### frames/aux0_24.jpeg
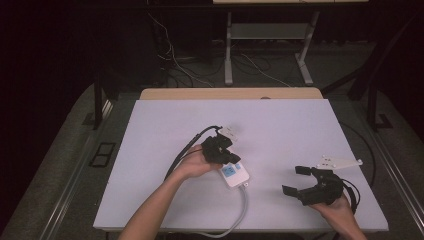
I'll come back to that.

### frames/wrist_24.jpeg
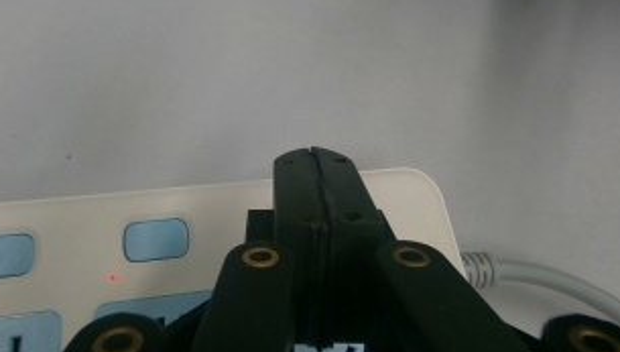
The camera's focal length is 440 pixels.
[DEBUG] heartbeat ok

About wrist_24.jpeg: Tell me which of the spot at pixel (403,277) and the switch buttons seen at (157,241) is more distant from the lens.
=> the switch buttons seen at (157,241)
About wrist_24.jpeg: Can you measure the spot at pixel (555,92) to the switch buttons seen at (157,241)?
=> 7.6 in
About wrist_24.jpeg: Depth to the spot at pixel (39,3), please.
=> 6.9 in
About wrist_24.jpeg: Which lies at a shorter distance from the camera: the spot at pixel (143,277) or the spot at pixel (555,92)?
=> the spot at pixel (143,277)
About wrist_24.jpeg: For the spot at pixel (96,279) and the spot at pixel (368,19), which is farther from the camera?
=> the spot at pixel (368,19)
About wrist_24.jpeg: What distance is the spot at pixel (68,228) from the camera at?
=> 4.7 in
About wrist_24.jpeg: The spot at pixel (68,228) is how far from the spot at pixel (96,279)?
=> 0.7 in
